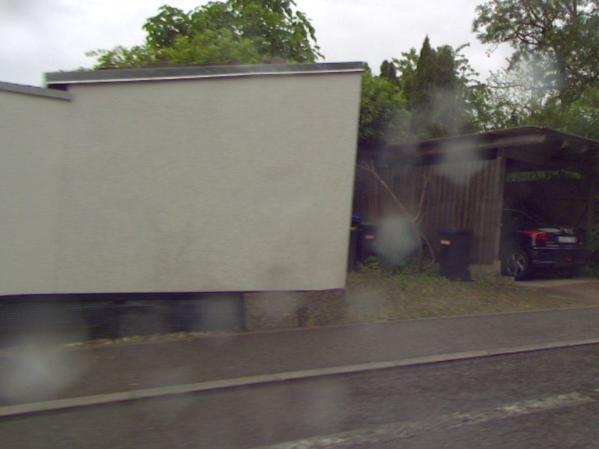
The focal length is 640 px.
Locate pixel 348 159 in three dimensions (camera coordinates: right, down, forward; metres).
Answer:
(0.58, -0.73, 7.49)

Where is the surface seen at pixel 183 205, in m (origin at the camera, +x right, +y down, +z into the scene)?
(-1.17, -0.19, 6.76)

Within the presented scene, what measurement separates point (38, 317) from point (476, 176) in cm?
751

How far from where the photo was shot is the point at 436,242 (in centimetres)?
1114

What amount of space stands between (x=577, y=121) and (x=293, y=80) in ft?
27.0

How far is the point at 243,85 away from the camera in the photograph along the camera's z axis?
22.6 feet

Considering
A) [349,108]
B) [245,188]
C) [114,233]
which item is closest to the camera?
[114,233]

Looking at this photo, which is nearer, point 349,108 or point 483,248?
point 349,108

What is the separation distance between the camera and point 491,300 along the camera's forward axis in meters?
8.68

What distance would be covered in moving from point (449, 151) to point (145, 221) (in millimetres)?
7585

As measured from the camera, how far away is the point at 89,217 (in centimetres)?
638

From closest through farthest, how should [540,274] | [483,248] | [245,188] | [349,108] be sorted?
1. [245,188]
2. [349,108]
3. [483,248]
4. [540,274]

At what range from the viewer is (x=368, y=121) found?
12.7m

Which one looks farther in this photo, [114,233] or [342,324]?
[342,324]

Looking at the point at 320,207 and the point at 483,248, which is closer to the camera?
the point at 320,207

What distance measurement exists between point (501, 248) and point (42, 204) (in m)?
8.34

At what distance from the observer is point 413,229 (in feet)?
38.0

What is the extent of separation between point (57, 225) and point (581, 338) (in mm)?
5551

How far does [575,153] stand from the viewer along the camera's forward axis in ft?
37.6

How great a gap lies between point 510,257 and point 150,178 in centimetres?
746

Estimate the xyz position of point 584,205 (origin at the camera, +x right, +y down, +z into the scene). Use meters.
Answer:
(5.81, -0.37, 12.52)

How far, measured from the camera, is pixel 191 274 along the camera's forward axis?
6.80 m

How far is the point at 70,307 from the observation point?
630 cm
